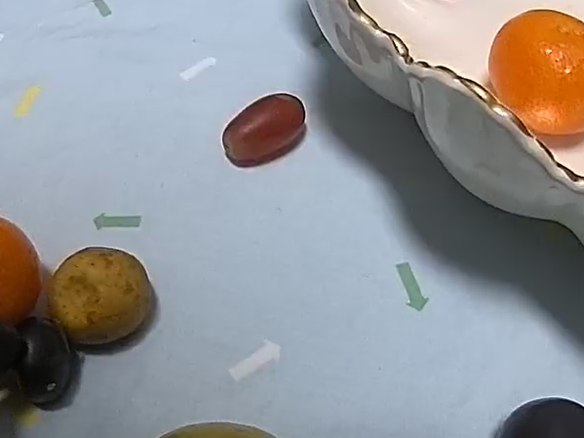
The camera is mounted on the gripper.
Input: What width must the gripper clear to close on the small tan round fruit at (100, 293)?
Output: The small tan round fruit at (100, 293): about 1.1 in.
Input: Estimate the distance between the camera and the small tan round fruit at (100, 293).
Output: Somewhere near 5.8 in.
